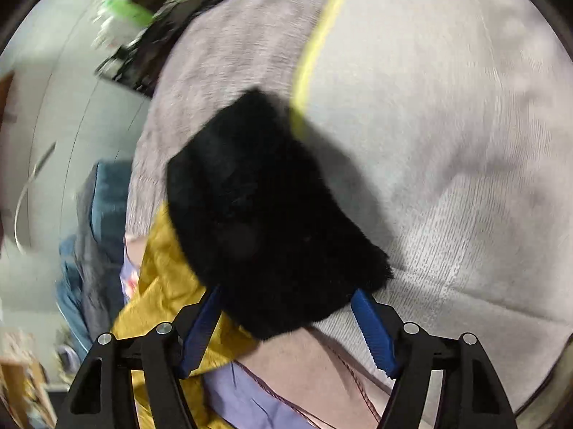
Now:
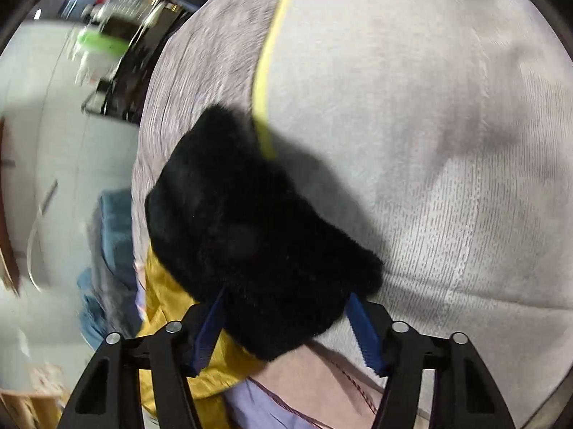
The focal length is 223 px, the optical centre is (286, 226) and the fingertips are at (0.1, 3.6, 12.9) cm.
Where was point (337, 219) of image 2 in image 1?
[352, 212]
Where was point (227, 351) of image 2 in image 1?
[223, 330]
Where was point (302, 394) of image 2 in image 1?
[290, 379]
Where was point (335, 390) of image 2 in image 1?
[326, 375]
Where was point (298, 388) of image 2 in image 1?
[288, 372]
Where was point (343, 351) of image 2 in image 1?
[339, 337]
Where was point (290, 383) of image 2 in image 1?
[280, 366]
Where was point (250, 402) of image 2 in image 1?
[232, 386]
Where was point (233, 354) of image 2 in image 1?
[229, 333]
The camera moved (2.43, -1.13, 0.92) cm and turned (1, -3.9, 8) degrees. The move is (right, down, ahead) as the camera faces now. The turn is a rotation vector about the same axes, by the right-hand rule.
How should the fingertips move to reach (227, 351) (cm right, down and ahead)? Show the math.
Same point in image 1: (223, 330)
Lens distortion: too large to triangulate
Estimated depth ≈ 16.3 cm
Right of the camera ≈ -5.0 cm
Down from the camera ≈ 10.7 cm
From the fingertips = (right, down, depth) - fingertips = (-5.0, 10.7, 16.3) - (0.1, 3.6, 12.9) = (-5.1, 7.1, 3.4) cm
Between the fingers? no
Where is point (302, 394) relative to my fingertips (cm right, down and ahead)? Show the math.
Same point in image 1: (290, 379)
Lens distortion: too large to triangulate
Estimated depth ≈ 18.4 cm
Right of the camera ≈ 1.7 cm
Down from the camera ≈ 17.8 cm
From the fingertips = (right, down, depth) - fingertips = (1.7, 17.8, 18.4) - (0.1, 3.6, 12.9) = (1.6, 14.2, 5.5) cm
Between the fingers? no
